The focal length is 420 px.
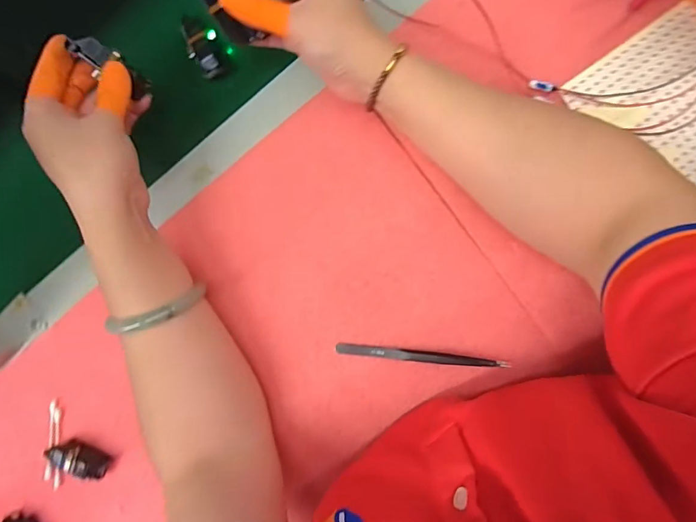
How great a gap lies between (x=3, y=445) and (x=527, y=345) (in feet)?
1.552

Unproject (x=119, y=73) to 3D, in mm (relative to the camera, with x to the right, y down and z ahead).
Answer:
(-159, -132, 310)

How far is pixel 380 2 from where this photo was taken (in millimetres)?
319

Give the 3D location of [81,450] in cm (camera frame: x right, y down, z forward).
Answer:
(-22.7, 16.3, 38.2)

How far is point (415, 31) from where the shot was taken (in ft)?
1.042

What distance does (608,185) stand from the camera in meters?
0.233

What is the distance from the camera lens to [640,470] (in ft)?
0.539

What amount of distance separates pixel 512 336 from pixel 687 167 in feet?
0.574

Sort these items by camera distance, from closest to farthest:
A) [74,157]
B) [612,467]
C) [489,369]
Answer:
[612,467] → [74,157] → [489,369]

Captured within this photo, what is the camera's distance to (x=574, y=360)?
30.1 cm

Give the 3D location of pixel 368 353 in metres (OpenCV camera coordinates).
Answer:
(0.018, 0.075, 0.338)

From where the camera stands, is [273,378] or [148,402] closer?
[148,402]

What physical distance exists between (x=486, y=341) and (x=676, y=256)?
0.491ft

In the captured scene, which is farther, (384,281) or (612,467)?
(384,281)

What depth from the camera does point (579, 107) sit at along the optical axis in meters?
0.293

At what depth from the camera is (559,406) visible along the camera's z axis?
0.762 ft

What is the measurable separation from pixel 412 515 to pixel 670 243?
209mm

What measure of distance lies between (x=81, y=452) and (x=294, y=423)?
0.188 meters

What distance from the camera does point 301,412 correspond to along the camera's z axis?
0.355 metres

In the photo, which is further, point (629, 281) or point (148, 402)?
point (148, 402)

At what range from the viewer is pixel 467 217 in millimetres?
319

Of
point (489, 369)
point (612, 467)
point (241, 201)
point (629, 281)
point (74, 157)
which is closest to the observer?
point (612, 467)

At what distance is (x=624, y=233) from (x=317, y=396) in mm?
258
